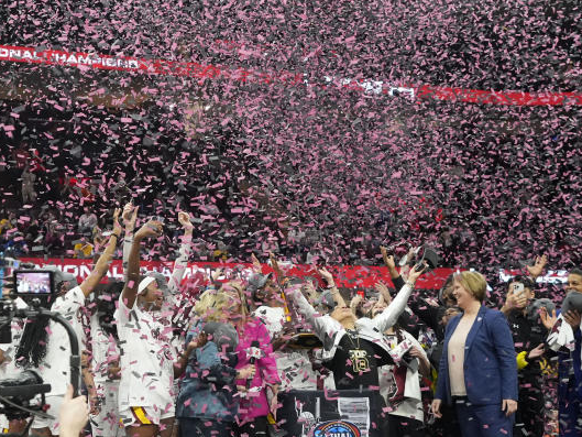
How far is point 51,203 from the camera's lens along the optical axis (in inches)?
694

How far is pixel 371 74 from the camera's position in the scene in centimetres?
1919

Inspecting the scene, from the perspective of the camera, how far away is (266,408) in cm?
621

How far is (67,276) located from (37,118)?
1558 centimetres

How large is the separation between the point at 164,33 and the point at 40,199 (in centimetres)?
416

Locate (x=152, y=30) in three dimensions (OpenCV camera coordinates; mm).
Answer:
(-2778, -3773, 18338)

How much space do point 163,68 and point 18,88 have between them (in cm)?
531

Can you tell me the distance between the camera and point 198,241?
53.5 ft

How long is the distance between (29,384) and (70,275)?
7.90 ft

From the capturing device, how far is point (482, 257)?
680 inches

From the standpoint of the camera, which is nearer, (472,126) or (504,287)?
(504,287)

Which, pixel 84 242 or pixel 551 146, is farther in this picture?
pixel 551 146

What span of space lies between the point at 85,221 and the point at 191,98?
4.68 m

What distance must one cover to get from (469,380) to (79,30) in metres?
15.5

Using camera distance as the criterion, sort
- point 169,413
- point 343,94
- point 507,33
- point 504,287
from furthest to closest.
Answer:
1. point 507,33
2. point 343,94
3. point 504,287
4. point 169,413

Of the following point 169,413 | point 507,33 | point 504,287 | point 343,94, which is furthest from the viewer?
point 507,33

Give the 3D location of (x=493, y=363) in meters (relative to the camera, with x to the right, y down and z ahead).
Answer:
(1.31, 0.94, 6.11)

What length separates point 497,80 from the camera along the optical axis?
2169 cm

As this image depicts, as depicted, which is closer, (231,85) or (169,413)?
(169,413)

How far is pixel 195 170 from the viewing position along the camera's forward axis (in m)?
17.3

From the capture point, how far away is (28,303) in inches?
164

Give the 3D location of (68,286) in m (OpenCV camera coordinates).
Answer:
(-1.38, 0.42, 5.67)

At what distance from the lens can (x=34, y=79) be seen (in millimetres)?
21685
